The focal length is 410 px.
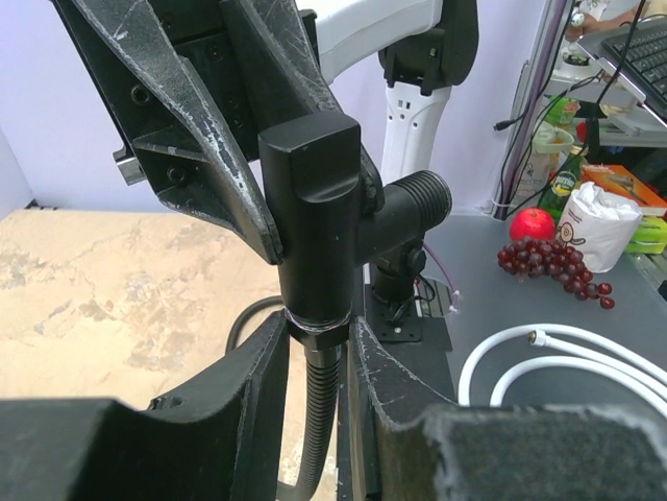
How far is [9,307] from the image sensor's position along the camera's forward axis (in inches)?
25.00

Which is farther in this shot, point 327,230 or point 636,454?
point 327,230

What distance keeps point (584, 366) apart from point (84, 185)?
1012mm

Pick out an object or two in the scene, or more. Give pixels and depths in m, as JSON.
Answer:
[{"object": "thick white looped tube", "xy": [563, 350], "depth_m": 0.573}, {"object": "small black T-shaped fitting", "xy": [314, 209], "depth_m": 0.096}]

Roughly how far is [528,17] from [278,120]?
719 millimetres

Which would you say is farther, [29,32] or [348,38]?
[29,32]

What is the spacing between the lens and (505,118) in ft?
2.54

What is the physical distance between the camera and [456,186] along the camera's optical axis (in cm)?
86.9

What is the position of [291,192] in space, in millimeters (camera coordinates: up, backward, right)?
(14, -94, -11)

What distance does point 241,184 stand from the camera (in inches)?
4.02

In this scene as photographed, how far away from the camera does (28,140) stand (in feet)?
2.75

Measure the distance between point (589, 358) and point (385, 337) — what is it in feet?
0.94

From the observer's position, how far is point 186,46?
14.0cm

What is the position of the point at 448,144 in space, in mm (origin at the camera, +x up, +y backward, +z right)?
(218, -811, 217)

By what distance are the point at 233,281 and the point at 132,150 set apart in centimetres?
57.1

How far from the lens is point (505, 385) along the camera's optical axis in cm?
52.5

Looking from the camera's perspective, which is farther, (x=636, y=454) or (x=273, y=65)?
(x=273, y=65)

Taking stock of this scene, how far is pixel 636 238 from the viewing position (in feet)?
2.45
